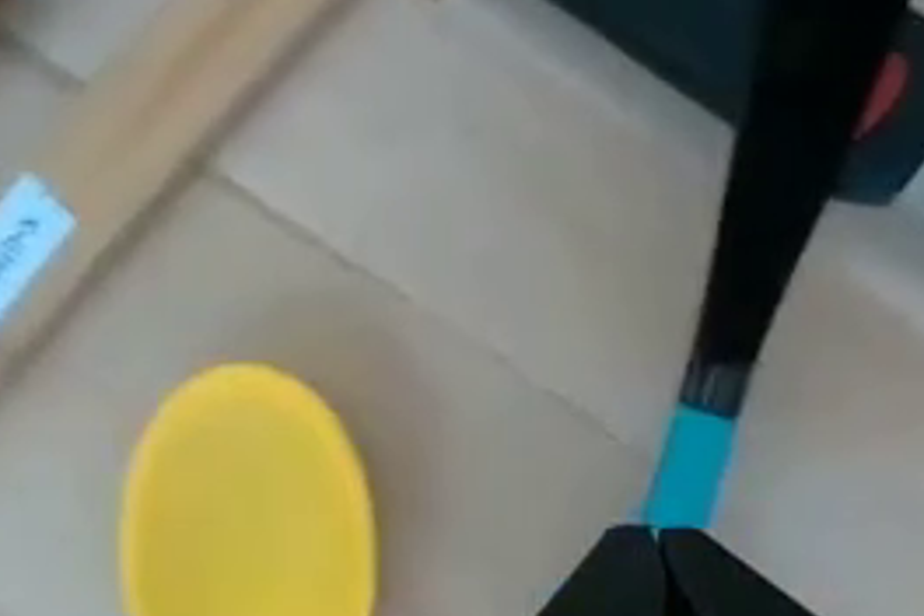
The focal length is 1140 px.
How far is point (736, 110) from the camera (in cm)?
15.9
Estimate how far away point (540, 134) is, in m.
0.188
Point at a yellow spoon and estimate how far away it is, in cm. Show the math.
Position in the image: (250, 544)
Endpoints: (124, 582), (372, 582)
Span in the image = 372 − 124 = 248 px
True span ≈ 4.4 cm
Distance = focal length × true span / span in the image = 1140 × 4.4 / 248 = 20.2 cm
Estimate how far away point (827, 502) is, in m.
0.195
